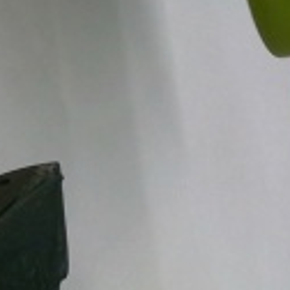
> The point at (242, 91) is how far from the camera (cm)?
29.6
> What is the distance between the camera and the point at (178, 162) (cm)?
22.7
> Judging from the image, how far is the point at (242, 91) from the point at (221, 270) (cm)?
10.9
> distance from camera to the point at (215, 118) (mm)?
263
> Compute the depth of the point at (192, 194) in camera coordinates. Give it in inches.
9.2
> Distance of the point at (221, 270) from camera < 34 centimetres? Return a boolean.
True
